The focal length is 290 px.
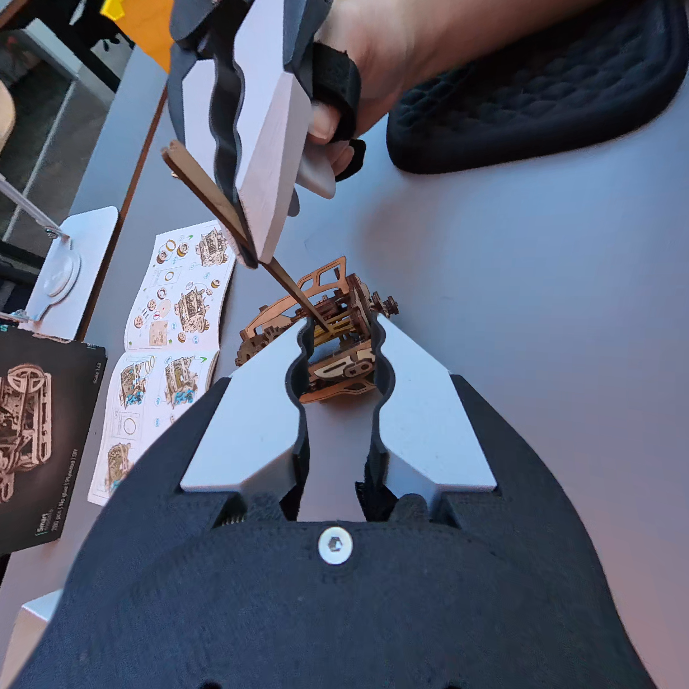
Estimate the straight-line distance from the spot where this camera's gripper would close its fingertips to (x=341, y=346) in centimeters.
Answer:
1.7

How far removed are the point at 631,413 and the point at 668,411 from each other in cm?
1.5

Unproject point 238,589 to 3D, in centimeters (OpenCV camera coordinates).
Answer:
(-1.7, 3.8, 4.5)

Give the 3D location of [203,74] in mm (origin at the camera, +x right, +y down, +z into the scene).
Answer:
(-62, -119, 127)

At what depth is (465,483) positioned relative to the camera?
0.209ft

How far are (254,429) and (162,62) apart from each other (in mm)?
578

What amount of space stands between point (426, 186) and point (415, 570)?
0.25m

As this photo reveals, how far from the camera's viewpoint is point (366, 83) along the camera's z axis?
0.15m

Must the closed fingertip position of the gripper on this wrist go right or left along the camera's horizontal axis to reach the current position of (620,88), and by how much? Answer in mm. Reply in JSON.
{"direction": "right", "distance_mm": 166}

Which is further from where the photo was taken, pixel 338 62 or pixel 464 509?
pixel 338 62

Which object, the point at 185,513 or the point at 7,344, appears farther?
the point at 7,344

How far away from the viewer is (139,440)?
0.922 ft

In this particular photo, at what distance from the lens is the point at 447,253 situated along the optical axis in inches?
8.29

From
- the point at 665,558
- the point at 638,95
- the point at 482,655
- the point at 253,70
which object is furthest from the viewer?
the point at 638,95

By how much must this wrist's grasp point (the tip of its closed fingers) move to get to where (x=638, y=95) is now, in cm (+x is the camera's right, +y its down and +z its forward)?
(17.3, -13.2, 1.7)

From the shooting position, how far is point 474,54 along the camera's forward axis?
19.6 cm

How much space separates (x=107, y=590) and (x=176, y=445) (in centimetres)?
2.9

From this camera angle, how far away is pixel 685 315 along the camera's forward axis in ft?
0.49

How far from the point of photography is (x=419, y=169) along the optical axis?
0.23 meters

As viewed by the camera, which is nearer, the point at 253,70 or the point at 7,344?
the point at 253,70

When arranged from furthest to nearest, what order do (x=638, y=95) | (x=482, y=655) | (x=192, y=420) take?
(x=638, y=95)
(x=192, y=420)
(x=482, y=655)

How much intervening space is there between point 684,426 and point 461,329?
113mm

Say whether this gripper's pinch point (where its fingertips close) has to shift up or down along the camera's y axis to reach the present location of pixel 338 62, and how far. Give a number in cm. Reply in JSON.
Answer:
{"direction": "up", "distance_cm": 10.5}

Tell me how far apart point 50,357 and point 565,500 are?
0.41m

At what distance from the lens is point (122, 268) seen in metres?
0.38

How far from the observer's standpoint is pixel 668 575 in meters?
0.13

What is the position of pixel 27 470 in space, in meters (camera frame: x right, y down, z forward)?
(-0.298, 0.119, 0.272)
